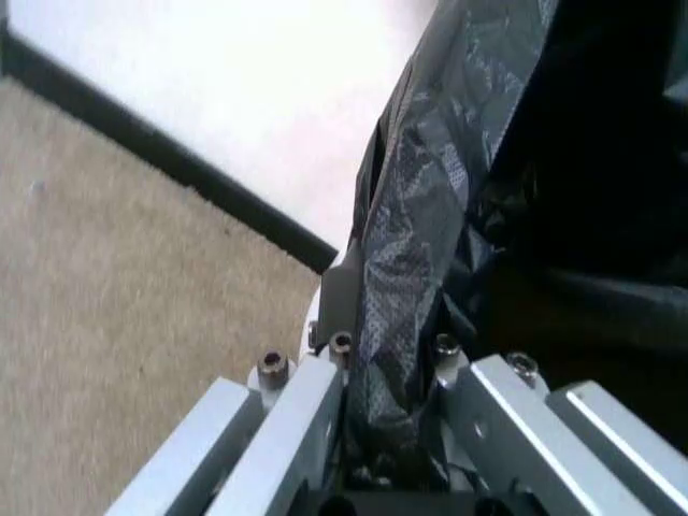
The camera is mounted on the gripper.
Could you estimate how far point (241,80) is from the camera? -> 48 cm
Is point (163,146) less than 42 cm from the camera? Answer yes or no. -> no
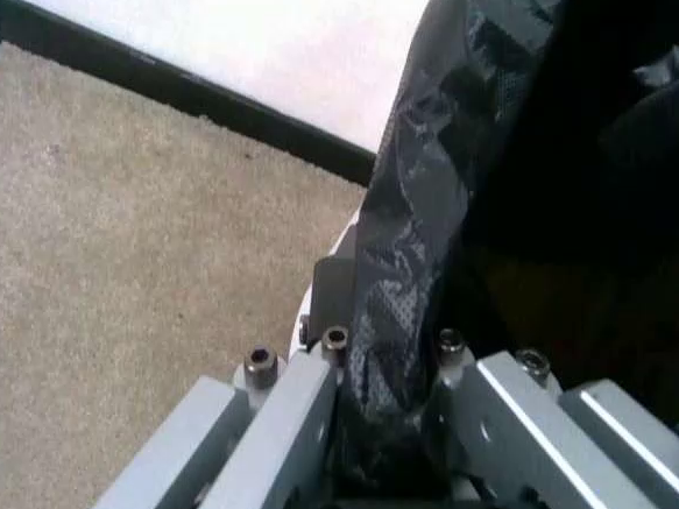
Could you estimate how far point (146,298) is from the camera? -> 42 cm
Is point (430,435) less than 4.4 cm from the camera? Answer yes or no. -> no
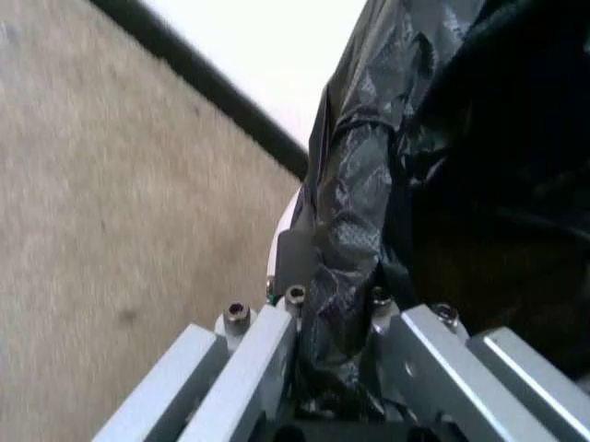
Could you estimate how far point (17,327) is from the camera? -> 29 cm
Is point (77,190) less than 20 cm from the camera? Answer yes or no. -> no
